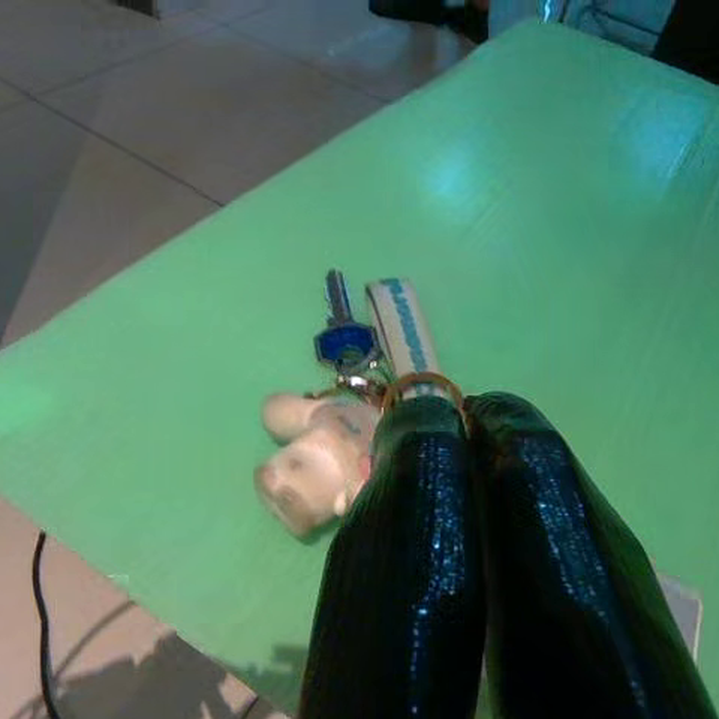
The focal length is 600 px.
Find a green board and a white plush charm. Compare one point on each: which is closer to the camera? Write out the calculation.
Green board: at (637, 247), depth ≈ 24.3 cm
White plush charm: at (312, 480), depth ≈ 13.9 cm
Depths: 13.9 < 24.3
Answer: white plush charm
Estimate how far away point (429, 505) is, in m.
0.06
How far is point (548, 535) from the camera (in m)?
0.06
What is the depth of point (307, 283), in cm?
19.3
